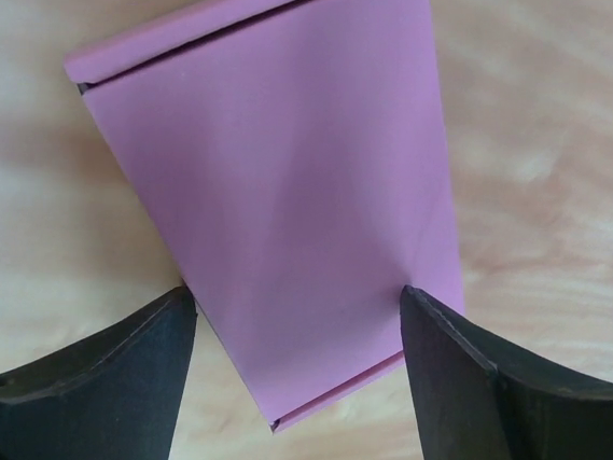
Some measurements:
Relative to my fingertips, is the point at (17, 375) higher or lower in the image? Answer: lower
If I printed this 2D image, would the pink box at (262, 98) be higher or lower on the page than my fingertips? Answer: higher
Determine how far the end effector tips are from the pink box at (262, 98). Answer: 6.5 centimeters
